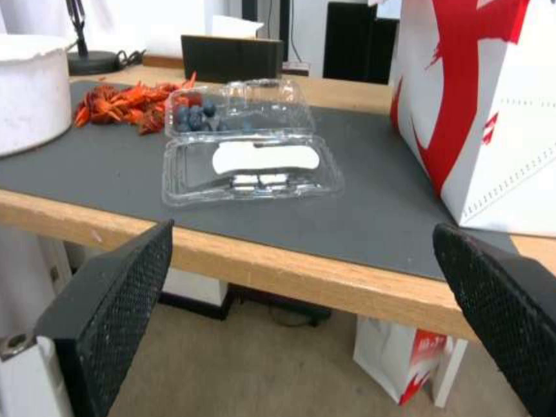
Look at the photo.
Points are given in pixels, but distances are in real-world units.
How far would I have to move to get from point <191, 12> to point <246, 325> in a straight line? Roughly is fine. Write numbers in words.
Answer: eight hundred seventy-seven millimetres
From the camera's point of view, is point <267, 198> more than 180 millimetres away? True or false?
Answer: true
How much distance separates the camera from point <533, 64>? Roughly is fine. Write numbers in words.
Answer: two hundred sixty millimetres
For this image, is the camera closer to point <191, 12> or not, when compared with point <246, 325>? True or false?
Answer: true
